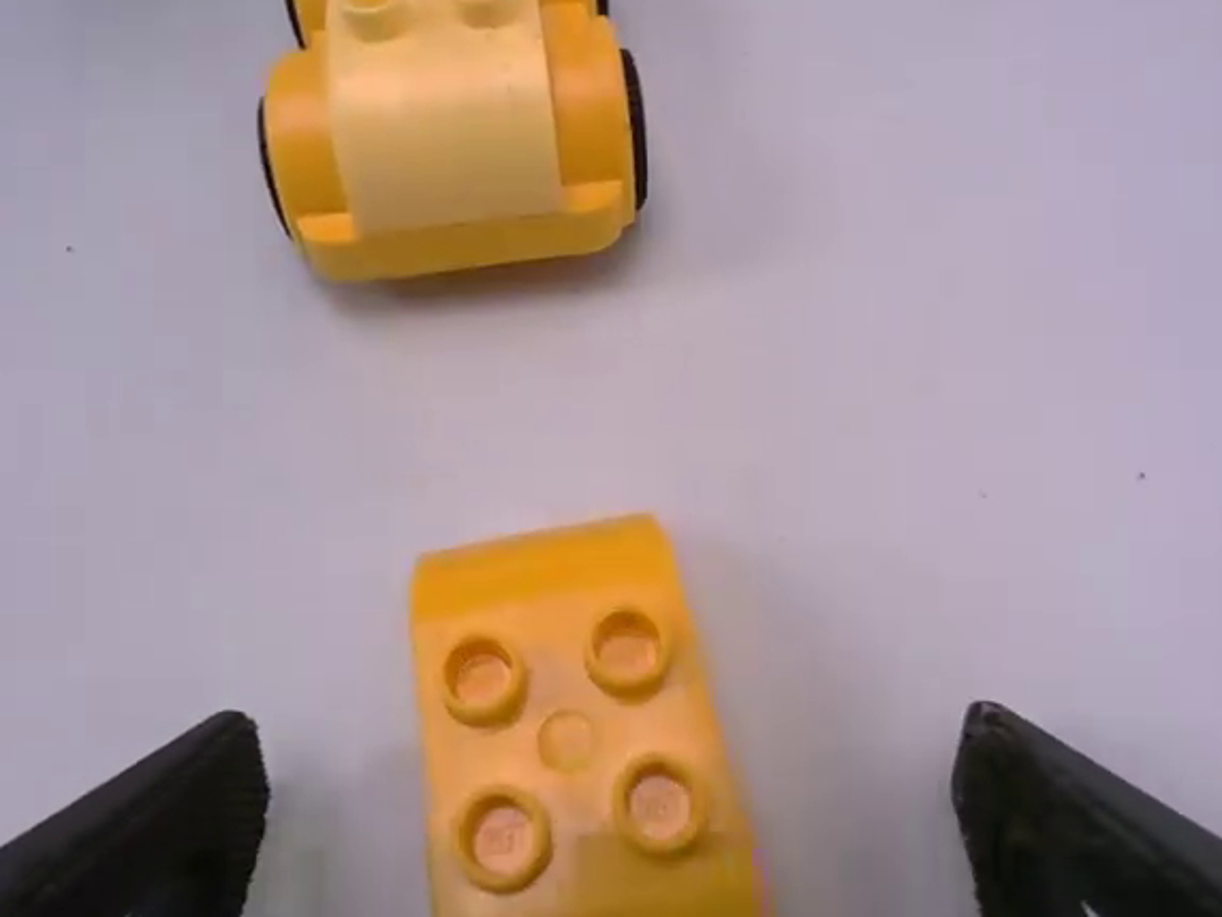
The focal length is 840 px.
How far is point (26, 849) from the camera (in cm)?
6.4
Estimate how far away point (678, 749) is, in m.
0.084
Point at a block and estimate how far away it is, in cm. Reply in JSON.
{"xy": [582, 747], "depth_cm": 8.5}
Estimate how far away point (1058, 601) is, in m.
0.117
